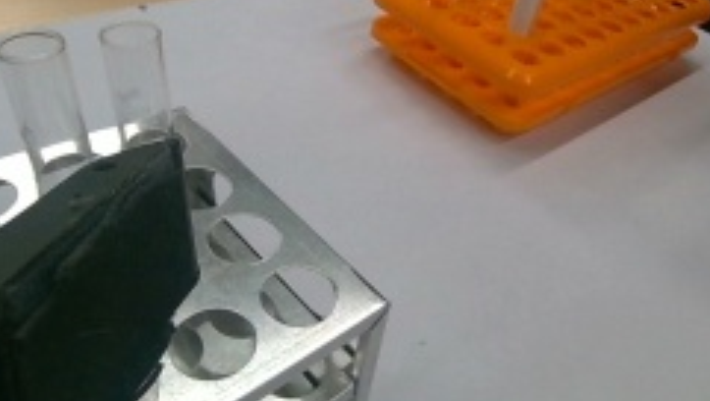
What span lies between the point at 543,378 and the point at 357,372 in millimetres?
94

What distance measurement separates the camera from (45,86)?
0.163 meters

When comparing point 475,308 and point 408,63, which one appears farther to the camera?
point 408,63

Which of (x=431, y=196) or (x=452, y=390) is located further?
(x=431, y=196)

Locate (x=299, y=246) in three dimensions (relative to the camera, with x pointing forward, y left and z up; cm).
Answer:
(17.5, 1.4, -1.2)

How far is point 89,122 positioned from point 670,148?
320mm

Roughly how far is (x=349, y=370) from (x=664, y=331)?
0.156 metres

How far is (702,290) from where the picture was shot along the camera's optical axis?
282 millimetres

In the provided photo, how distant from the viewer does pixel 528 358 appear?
0.806ft

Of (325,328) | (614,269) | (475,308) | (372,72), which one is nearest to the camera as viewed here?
(325,328)

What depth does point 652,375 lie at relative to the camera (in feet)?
0.802

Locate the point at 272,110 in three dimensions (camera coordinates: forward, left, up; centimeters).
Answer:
(34.7, 4.3, 4.8)

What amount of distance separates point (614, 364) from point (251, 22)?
29.8 centimetres

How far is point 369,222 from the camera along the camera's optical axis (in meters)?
0.291

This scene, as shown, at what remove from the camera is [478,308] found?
261 millimetres

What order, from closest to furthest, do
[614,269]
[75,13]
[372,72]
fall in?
[614,269] → [372,72] → [75,13]

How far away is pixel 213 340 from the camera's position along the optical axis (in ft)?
0.507

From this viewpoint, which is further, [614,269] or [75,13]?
[75,13]

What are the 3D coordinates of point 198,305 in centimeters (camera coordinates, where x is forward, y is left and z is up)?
(15.6, 3.5, -2.4)

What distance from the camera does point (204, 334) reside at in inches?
6.08

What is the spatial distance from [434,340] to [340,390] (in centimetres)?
7.8

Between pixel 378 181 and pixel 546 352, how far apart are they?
0.376 feet

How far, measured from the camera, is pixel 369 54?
404 mm
